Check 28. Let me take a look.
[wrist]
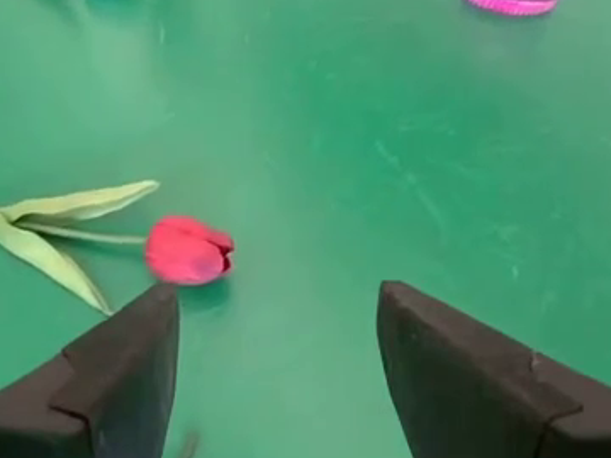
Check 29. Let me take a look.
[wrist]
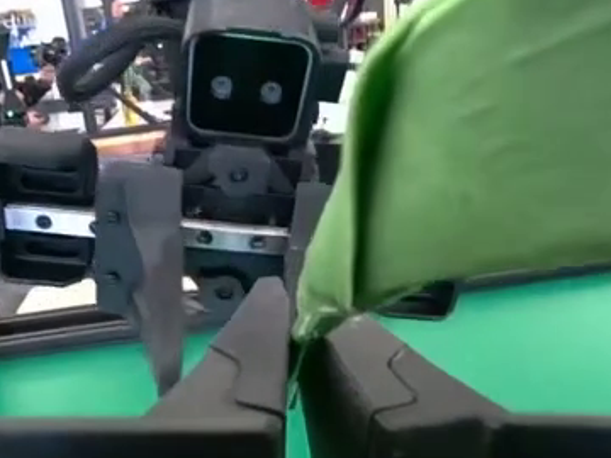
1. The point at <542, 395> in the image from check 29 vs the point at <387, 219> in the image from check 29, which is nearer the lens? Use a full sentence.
Of the point at <542, 395> in the image from check 29 and the point at <387, 219> in the image from check 29, the camera is closer to the point at <387, 219> in the image from check 29.
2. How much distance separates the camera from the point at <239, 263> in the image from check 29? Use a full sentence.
The camera sees the point at <239, 263> in the image from check 29 at a depth of 21.2 cm.
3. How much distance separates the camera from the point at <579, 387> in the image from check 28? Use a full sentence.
The point at <579, 387> in the image from check 28 sits 7.0 cm from the camera.
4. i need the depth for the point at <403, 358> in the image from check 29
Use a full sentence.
The distance from the camera to the point at <403, 358> in the image from check 29 is 7.5 cm.
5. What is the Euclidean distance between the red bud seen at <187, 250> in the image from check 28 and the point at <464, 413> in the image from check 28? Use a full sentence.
The distance from the red bud seen at <187, 250> in the image from check 28 to the point at <464, 413> in the image from check 28 is 20.8 cm.
